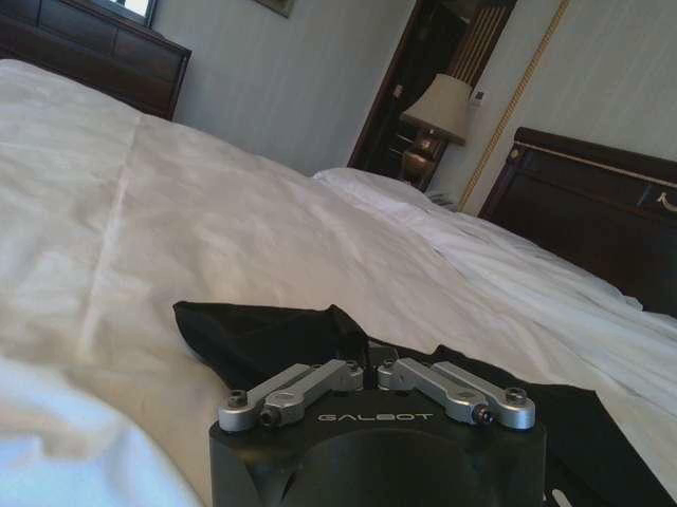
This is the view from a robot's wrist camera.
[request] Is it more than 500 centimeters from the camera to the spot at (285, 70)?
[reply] No.
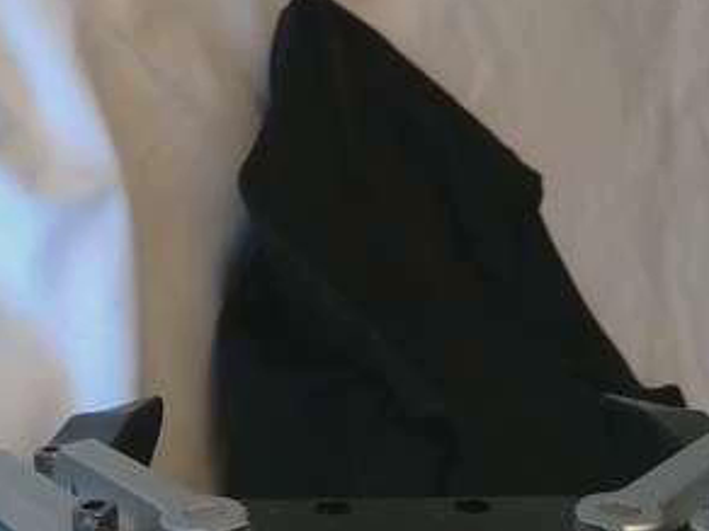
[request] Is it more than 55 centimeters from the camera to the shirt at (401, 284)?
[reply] No.
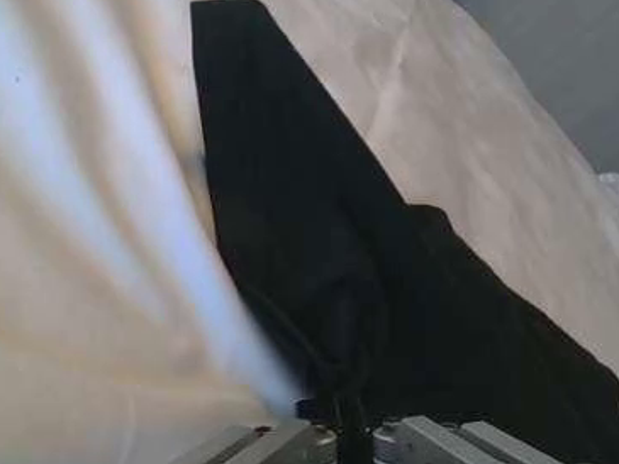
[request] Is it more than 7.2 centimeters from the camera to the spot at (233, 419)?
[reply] Yes.
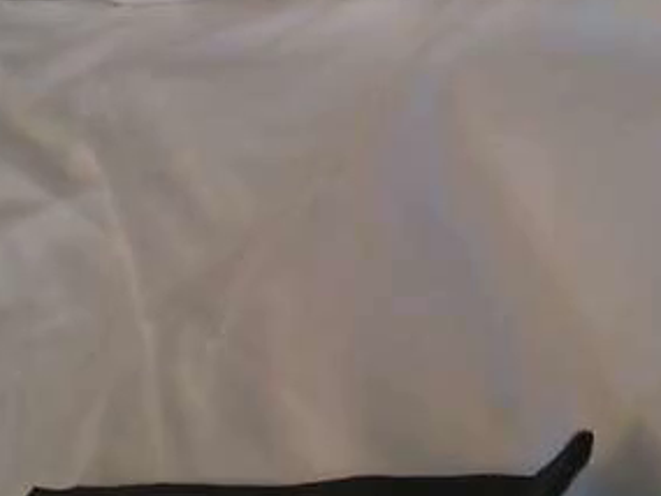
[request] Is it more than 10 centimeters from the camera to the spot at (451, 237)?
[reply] Yes.
